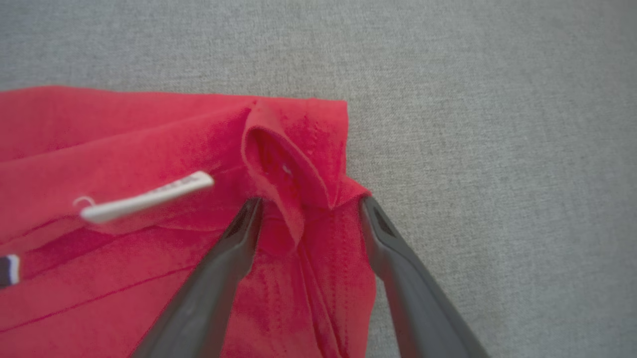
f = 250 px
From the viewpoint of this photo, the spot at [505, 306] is 0.108 meters away.
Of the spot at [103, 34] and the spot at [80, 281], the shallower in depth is the spot at [80, 281].
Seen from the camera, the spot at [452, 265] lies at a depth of 0.109 meters.
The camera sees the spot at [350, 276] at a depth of 0.105 meters.
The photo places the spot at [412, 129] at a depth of 0.118 meters.
